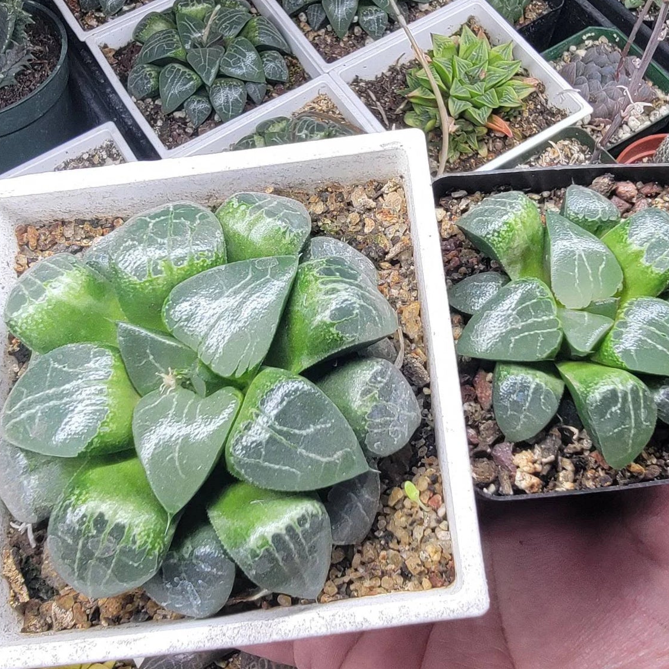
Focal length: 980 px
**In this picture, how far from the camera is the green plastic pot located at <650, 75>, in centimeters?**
Approx. 50.0 centimeters

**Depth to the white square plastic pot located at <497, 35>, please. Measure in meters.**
Approx. 0.486 meters

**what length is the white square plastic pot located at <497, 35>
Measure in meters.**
Approx. 0.124 meters

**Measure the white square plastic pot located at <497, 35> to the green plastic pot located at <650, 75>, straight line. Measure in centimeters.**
Approx. 8.2 centimeters

